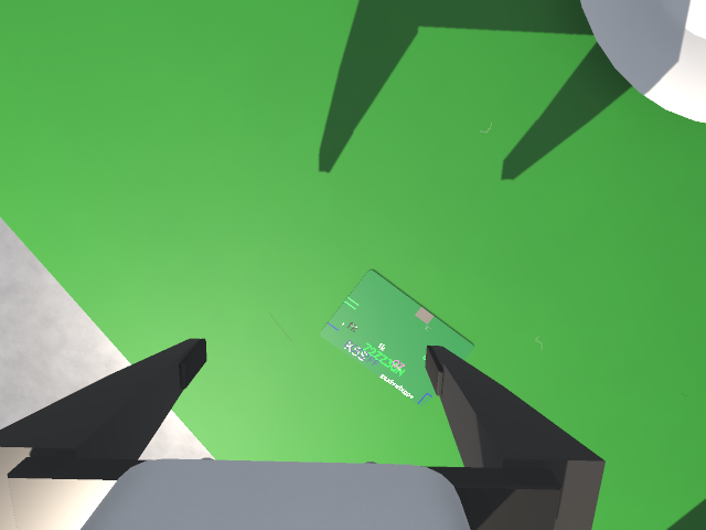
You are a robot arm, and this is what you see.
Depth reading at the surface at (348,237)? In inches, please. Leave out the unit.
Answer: 9.5
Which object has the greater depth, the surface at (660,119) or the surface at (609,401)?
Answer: surface at (609,401)
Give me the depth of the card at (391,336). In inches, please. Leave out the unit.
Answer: 10.0
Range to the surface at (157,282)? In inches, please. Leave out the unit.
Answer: 9.6
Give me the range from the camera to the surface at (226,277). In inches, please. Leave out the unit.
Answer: 9.6
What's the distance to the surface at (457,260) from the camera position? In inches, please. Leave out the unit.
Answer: 9.6
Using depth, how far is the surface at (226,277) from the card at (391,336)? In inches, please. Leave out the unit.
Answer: 4.3
